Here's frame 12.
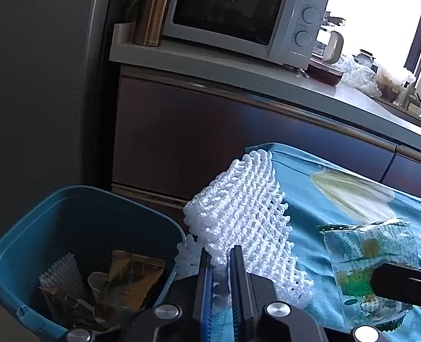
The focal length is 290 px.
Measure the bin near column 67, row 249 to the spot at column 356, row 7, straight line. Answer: Straight line: 1388 millimetres.
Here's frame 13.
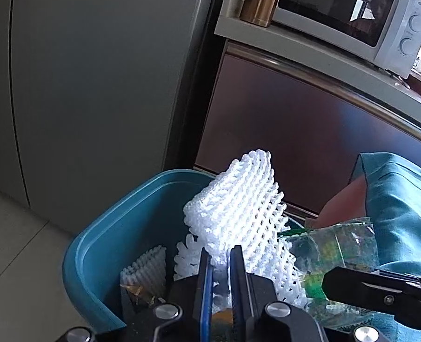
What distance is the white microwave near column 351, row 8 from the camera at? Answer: That's 565 millimetres.
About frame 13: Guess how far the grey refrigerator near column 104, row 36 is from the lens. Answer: It's about 501 millimetres away.
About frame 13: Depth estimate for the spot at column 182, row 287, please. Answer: Roughly 92 millimetres from the viewpoint.
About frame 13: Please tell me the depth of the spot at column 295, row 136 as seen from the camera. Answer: 600 millimetres or so.
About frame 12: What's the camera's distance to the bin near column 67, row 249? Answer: That's 361 millimetres.
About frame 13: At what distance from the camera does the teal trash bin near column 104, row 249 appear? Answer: Somewhere near 241 millimetres.
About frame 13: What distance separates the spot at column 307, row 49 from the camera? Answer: The camera is 497 millimetres from the spot at column 307, row 49.
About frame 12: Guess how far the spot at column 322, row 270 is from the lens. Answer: 247 millimetres from the camera.
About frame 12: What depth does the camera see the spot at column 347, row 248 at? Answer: Looks like 143 millimetres.
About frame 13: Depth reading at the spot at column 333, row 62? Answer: Around 493 millimetres.
